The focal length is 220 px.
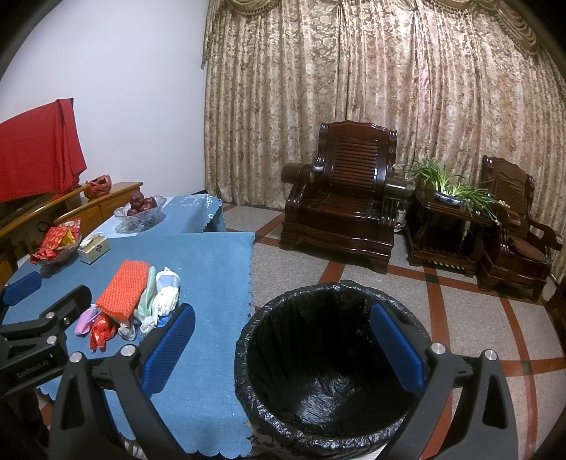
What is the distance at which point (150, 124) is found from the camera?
5.483 ft

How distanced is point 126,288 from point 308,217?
48.66 inches

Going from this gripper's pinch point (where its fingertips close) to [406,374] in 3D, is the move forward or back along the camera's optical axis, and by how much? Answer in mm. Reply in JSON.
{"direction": "back", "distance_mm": 60}

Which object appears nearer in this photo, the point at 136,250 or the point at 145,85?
the point at 136,250

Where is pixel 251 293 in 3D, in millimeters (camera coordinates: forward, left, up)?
(483, 72, -118)

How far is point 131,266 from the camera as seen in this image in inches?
15.44

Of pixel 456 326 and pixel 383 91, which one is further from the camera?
pixel 383 91

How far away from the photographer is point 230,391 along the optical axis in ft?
0.866

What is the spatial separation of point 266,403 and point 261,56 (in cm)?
276.4

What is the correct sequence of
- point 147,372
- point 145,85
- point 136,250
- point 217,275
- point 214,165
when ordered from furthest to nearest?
point 214,165
point 145,85
point 136,250
point 217,275
point 147,372

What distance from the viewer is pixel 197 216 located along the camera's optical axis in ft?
3.279

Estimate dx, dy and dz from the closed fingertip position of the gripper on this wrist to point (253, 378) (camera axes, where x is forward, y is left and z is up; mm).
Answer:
(156, 46, -175)

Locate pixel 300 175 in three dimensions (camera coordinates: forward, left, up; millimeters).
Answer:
(1400, -119, 436)

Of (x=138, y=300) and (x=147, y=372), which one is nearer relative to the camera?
(x=147, y=372)

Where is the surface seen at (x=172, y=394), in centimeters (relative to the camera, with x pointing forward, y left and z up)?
(24.3, 17.1, -23.8)

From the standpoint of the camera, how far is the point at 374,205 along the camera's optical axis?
1.538 m

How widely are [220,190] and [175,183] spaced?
24.23 inches

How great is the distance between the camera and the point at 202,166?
8.491 feet

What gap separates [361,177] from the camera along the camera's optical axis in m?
1.718

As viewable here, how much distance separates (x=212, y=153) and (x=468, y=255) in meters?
2.977

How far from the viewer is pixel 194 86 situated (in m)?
2.013

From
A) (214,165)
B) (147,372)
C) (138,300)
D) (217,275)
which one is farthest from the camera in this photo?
(214,165)

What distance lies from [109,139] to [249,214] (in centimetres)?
167.6

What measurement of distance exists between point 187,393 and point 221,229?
116.3cm

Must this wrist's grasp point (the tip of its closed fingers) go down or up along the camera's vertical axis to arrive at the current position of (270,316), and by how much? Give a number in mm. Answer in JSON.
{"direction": "down", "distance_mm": 102}

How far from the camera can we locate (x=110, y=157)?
1371 millimetres

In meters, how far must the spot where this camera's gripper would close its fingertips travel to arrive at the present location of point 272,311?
0.277
